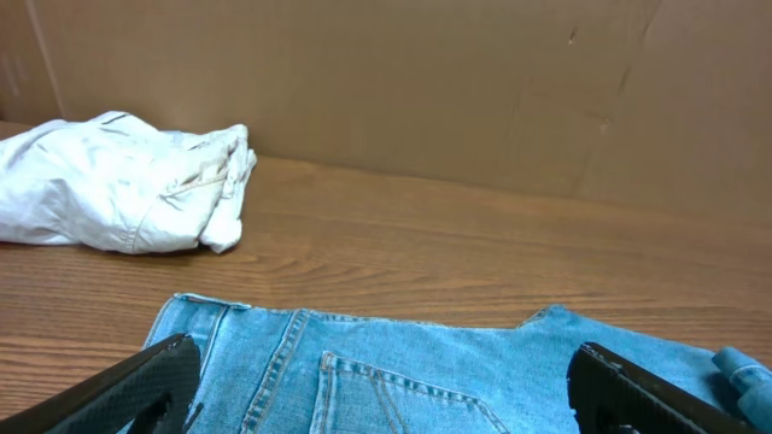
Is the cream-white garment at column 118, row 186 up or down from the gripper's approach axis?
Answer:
For pointing at the cream-white garment at column 118, row 186, the required vertical shift in gripper coordinates is down.
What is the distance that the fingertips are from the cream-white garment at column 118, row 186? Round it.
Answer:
37 centimetres, roughly.
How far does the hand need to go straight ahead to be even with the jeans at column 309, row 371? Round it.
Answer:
Approximately 13 centimetres.
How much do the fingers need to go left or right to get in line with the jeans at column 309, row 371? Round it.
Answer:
6 centimetres to the left.
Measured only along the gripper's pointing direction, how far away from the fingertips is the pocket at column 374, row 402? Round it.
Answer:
The pocket at column 374, row 402: 12 centimetres.
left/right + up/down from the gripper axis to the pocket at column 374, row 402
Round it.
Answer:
The sideways and vertical offset from the gripper's axis to the pocket at column 374, row 402 is 1 centimetre to the left and 16 centimetres down.
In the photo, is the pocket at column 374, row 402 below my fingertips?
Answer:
Yes.
